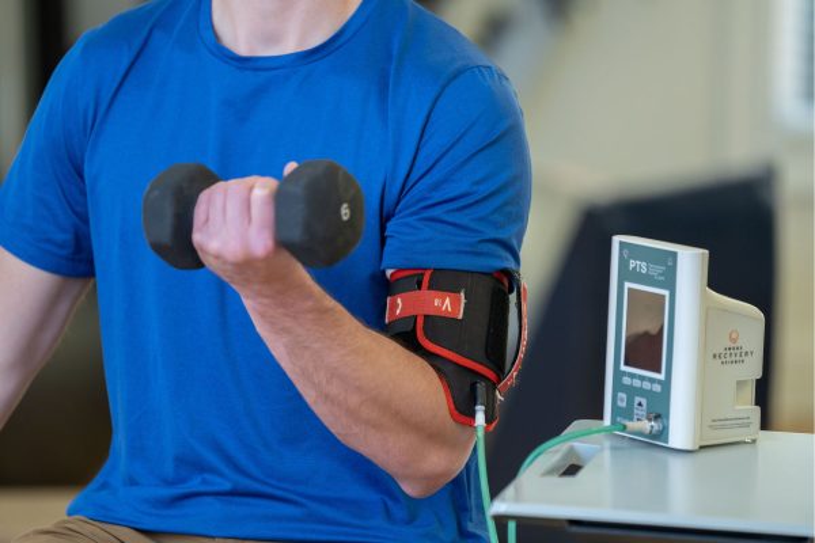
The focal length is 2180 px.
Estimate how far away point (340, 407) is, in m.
2.224
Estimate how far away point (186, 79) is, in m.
2.501
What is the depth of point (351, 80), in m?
2.442
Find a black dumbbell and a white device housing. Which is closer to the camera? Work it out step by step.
Black dumbbell: pixel (296, 212), depth ≈ 188.2 cm
White device housing: pixel (687, 348), depth ≈ 229.0 cm
Comparison: 188.2 < 229.0
Closer: black dumbbell
